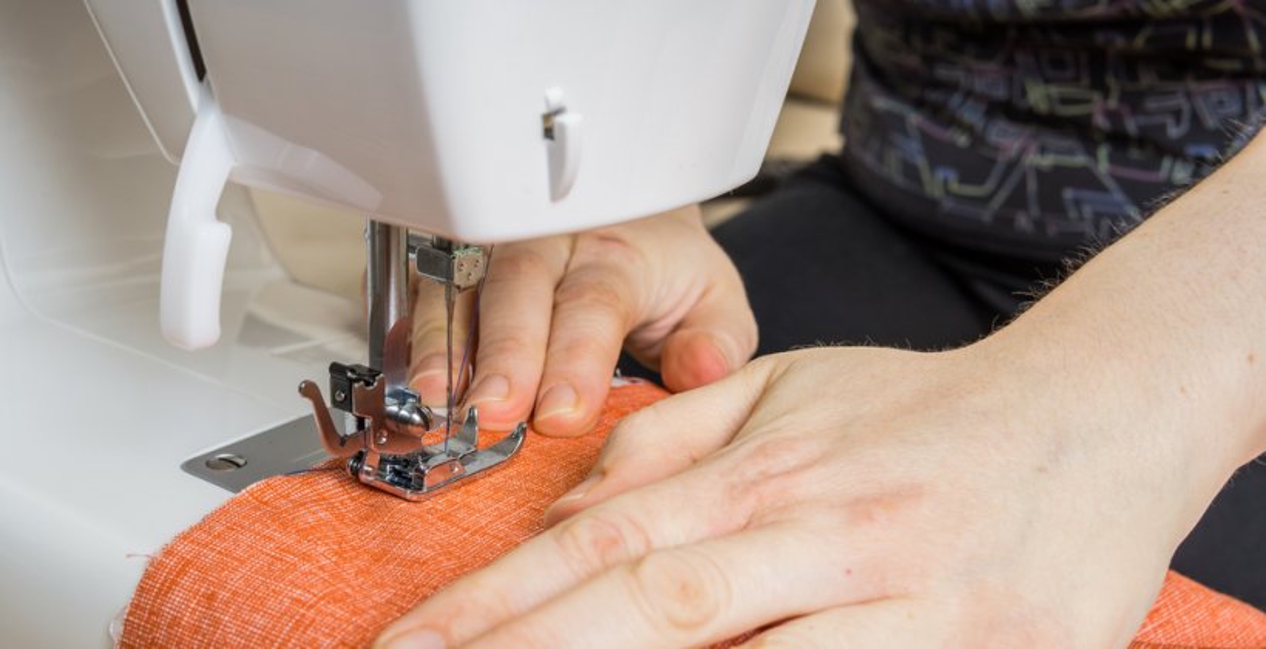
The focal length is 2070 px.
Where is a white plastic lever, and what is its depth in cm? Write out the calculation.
Location: (196, 235)
Opposite edges: (187, 346), (209, 90)
Size in pixels = √((209 − 187)² + (346 − 90)²) = 257 px
Physical size ≈ 4.4 cm
Depth = focal length × physical size ÷ size in pixels = 2070 × 4.4 ÷ 257 = 35.4 cm
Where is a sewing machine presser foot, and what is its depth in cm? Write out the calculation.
Location: (402, 436)
Opposite edges: (300, 393), (494, 467)
Size in pixels = √((494 − 300)² + (467 − 393)²) = 208 px
Physical size ≈ 3.8 cm
Depth = focal length × physical size ÷ size in pixels = 2070 × 3.8 ÷ 208 = 37.8 cm
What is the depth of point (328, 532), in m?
0.367
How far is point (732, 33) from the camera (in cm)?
36.1
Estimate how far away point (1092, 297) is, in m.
0.376
